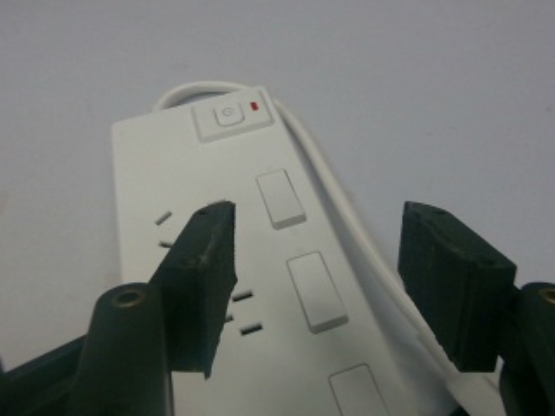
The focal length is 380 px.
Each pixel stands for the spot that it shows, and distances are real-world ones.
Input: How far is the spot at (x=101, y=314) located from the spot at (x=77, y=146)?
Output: 189 mm
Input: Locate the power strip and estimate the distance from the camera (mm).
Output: (x=203, y=160), 178 mm
